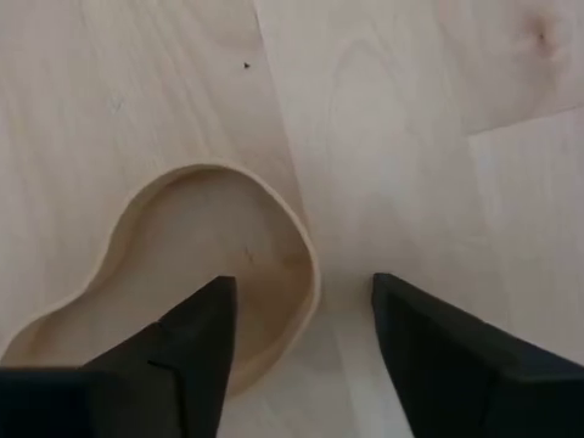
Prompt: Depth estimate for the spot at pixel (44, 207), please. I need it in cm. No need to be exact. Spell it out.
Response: Ten centimetres.

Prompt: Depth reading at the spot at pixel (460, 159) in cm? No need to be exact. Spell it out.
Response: Eleven centimetres.

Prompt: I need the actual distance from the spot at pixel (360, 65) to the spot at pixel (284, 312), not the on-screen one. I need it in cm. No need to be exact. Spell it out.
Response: Seven centimetres.

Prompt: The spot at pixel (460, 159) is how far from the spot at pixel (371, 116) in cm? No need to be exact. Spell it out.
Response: Three centimetres.

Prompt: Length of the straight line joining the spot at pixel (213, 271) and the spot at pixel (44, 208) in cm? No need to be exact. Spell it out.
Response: Five centimetres.

